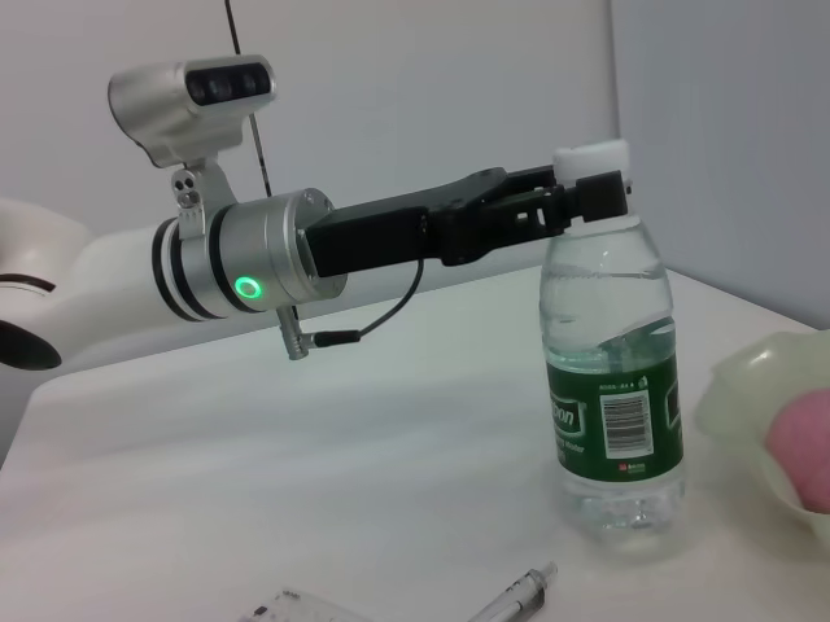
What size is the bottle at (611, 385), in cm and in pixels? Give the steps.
Actual size ≈ 15.4 cm
Endpoints: (599, 220), (624, 541)
Size in the image = √((624 - 599)² + (541 - 220)²) = 322 px
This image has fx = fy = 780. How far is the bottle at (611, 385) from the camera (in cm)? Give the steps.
Distance = focal length · actual size / size in the image = 780 · 15.4 / 322 = 37.3 cm
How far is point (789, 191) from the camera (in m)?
0.600
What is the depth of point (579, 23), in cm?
76.2
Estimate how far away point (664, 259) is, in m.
0.776
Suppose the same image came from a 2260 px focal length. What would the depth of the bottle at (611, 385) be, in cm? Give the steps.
Distance = focal length · actual size / size in the image = 2260 · 15.4 / 322 = 108.1 cm
